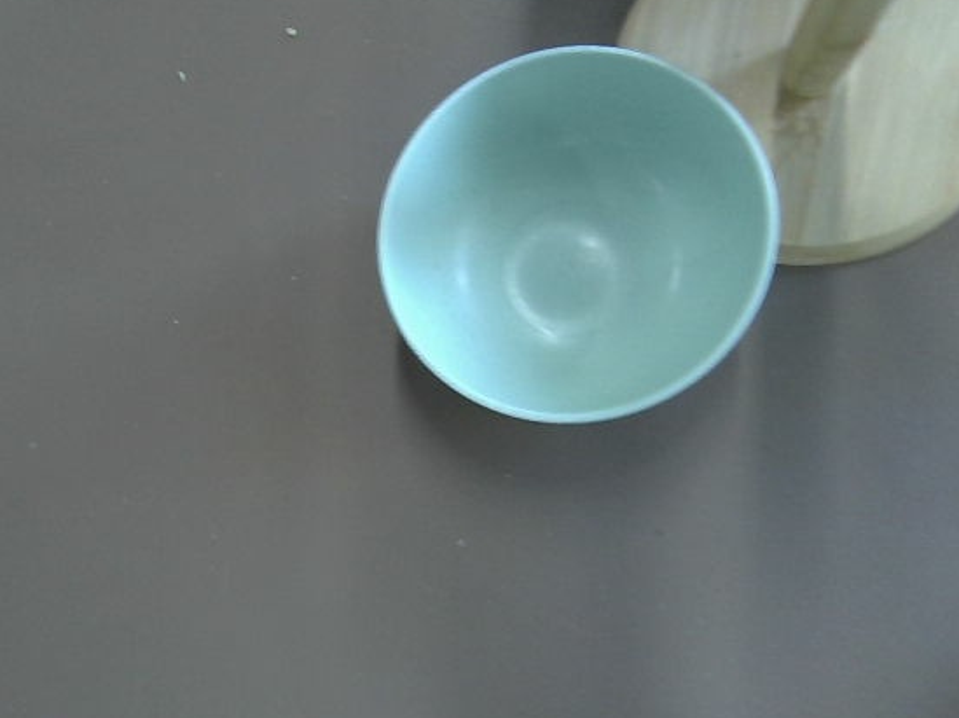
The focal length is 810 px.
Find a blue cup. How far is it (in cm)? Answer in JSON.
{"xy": [580, 231], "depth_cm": 32.4}
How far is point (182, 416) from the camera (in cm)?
36.5
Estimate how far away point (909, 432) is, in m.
0.297
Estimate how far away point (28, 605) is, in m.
0.372
